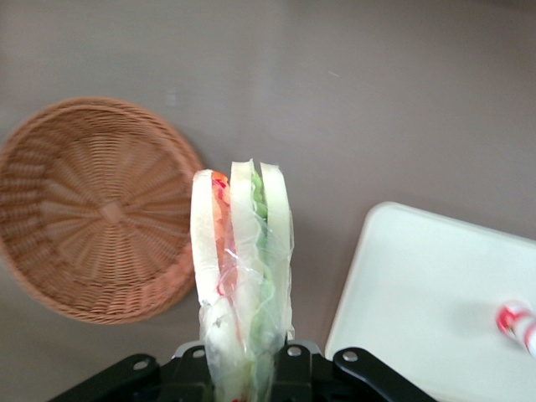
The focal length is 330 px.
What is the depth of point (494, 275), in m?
0.465
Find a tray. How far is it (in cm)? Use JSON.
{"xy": [419, 293], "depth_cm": 47.0}
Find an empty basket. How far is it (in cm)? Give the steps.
Pixel: (92, 208)
Opposite edges: (88, 321), (107, 99)
Span in pixels = sqrt((107 - 88)^2 + (321 - 99)^2) = 223 px
Physical span: about 29.0 cm
Depth = focal length * physical span / span in pixels = 330 * 29.0 / 223 = 42.9 cm
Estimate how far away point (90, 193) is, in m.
0.453
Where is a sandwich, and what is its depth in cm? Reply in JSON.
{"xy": [242, 275], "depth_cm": 12.4}
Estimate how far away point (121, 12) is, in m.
0.437
